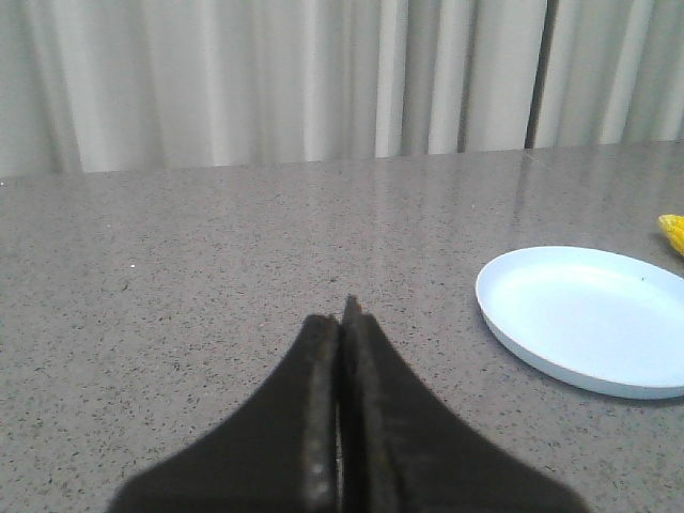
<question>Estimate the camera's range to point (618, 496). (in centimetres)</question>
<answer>27.7 centimetres</answer>
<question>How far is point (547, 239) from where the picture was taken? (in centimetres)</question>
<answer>54.5 centimetres</answer>
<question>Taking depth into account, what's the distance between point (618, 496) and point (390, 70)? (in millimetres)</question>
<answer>594 millimetres</answer>
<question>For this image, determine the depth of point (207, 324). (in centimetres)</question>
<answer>41.1 centimetres</answer>
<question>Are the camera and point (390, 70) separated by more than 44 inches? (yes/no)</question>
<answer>no</answer>
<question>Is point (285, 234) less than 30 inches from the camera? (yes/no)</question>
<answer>yes</answer>
